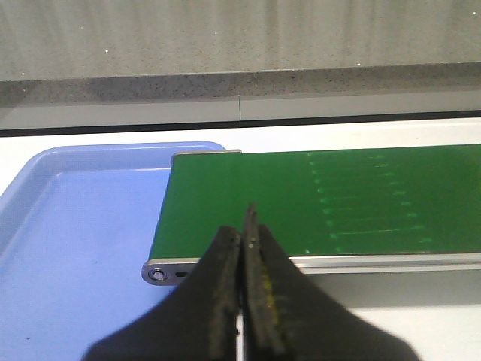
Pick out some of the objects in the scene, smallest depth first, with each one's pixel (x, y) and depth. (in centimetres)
- green board: [425, 199], 34.6 cm
- blue tray: [77, 224], 43.3 cm

